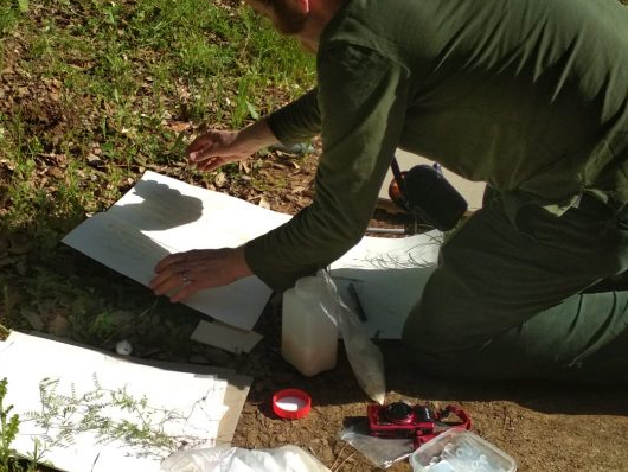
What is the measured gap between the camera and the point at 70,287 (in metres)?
3.27

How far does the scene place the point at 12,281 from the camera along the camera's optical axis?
3260 millimetres

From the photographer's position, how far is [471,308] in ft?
9.49

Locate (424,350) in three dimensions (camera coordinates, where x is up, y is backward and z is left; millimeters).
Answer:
(-347, -3057, -333)

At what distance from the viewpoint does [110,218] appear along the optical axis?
11.3 ft

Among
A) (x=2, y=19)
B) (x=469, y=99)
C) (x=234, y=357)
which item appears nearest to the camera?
(x=469, y=99)

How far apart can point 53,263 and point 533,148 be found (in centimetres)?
165

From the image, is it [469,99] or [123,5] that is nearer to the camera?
[469,99]

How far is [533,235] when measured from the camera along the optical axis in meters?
2.78

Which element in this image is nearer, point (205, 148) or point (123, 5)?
point (205, 148)

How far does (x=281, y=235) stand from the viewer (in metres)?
2.82

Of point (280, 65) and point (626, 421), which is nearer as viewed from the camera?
point (626, 421)

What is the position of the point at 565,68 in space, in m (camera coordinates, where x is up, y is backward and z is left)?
(0.41, -2.52, -0.61)

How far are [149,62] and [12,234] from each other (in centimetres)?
131

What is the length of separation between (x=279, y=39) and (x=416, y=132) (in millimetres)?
2119

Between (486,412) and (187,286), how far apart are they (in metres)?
0.96

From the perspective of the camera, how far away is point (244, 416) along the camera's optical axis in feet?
9.58

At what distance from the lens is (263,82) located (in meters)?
4.50

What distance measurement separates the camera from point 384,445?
2840mm

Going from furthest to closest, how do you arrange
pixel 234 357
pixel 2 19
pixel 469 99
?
pixel 2 19 > pixel 234 357 > pixel 469 99

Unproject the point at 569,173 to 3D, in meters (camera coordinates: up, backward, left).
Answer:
(0.16, -2.62, -0.65)

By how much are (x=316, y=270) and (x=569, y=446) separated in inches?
34.5

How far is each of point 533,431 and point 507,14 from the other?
120cm
